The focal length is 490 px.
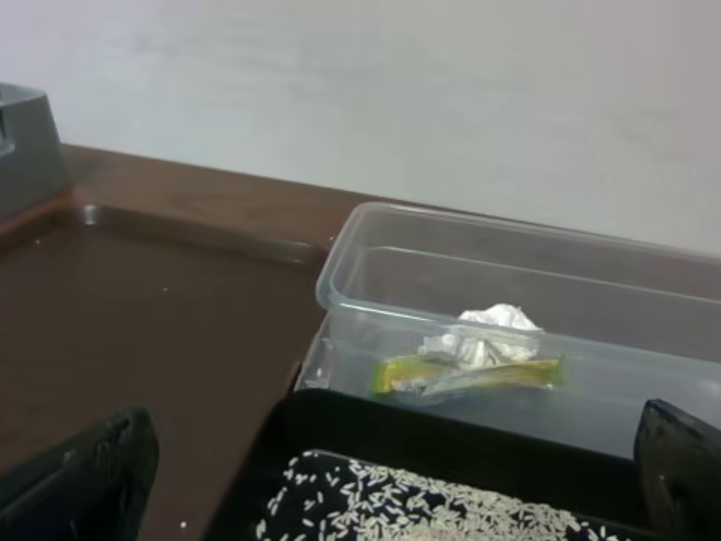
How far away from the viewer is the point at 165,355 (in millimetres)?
346

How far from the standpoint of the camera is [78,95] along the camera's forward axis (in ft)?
2.069

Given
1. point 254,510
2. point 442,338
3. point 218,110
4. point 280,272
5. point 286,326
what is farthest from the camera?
point 218,110

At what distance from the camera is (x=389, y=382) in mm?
295

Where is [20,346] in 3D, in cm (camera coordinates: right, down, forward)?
(-23.1, 5.2, 34.3)

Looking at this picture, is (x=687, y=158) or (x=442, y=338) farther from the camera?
(x=687, y=158)

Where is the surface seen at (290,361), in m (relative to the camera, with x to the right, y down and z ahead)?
(-0.048, 0.064, 0.346)

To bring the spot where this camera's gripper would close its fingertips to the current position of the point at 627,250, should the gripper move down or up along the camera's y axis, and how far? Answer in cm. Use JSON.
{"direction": "up", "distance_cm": 4.8}

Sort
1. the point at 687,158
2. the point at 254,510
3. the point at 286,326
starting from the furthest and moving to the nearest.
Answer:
the point at 687,158 → the point at 286,326 → the point at 254,510

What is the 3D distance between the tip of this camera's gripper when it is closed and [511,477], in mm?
188

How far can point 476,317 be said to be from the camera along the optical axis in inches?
12.80

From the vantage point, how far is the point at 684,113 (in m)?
0.478

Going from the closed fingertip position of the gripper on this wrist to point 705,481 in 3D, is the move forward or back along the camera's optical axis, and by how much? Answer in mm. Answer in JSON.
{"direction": "back", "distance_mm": 26}

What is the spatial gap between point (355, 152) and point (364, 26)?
137 millimetres

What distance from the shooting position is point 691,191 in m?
0.511

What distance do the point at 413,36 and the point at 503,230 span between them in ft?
0.927

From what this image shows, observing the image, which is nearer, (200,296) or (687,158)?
(200,296)

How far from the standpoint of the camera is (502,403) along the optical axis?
0.967ft

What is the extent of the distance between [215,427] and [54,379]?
11.4cm

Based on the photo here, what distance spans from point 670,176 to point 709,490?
54.4cm

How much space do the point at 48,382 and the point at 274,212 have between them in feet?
0.919

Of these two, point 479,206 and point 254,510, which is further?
point 479,206

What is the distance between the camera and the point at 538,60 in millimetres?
488

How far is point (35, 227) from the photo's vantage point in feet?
1.501

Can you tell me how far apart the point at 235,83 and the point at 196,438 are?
43.0cm

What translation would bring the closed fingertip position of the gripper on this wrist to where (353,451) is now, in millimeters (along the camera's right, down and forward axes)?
(-8, 66, 176)

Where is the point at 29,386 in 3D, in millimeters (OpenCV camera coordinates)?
(-206, 73, 314)
